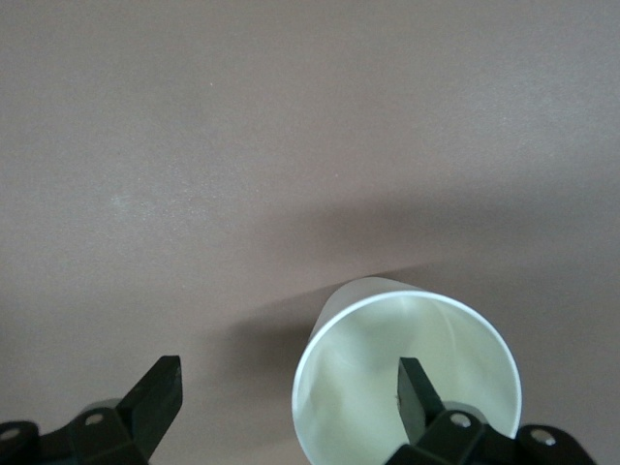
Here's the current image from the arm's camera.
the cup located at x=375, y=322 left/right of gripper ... Right
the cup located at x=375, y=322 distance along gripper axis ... 43 mm
